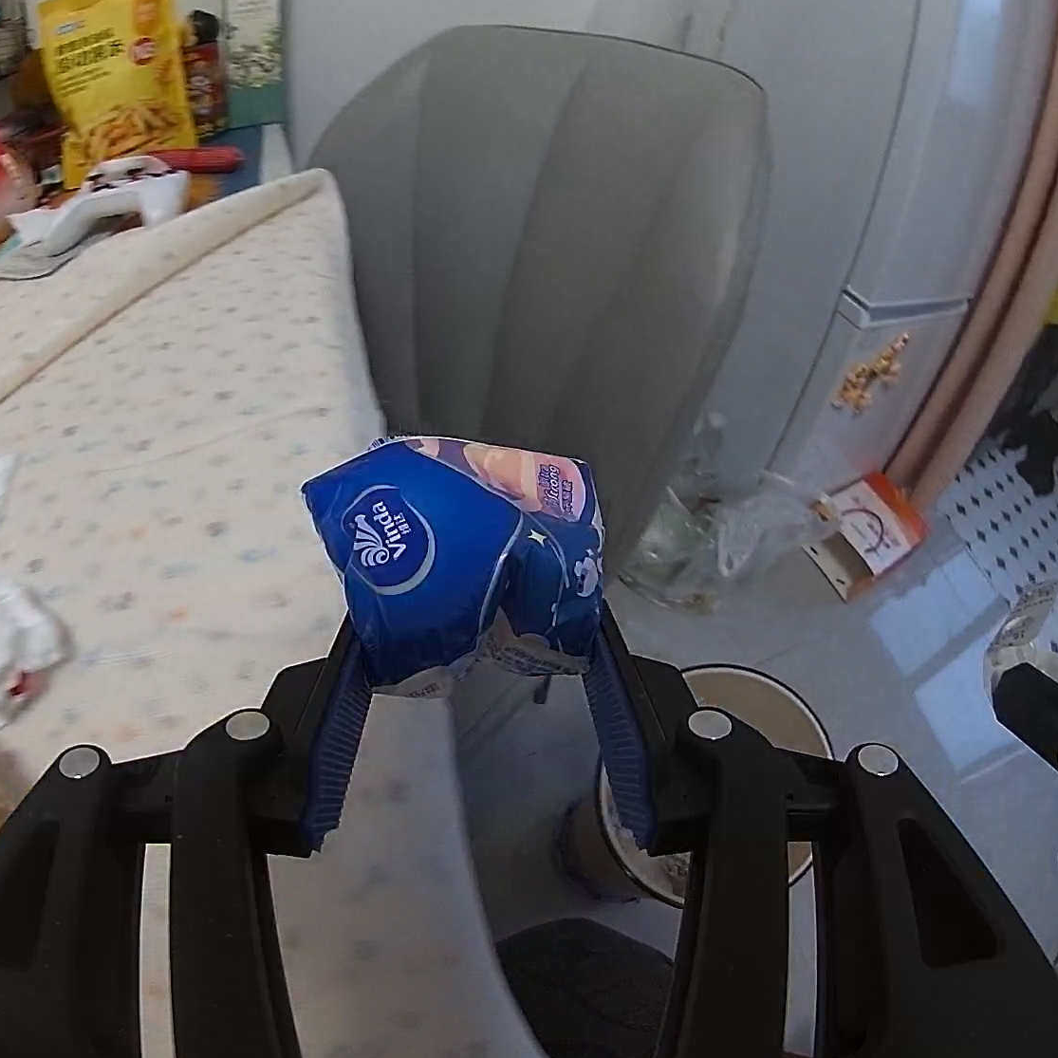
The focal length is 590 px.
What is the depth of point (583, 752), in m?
0.841
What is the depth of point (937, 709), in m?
0.840
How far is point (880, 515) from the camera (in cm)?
105.2
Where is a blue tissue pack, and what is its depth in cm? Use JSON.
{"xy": [462, 548], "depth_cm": 10.2}
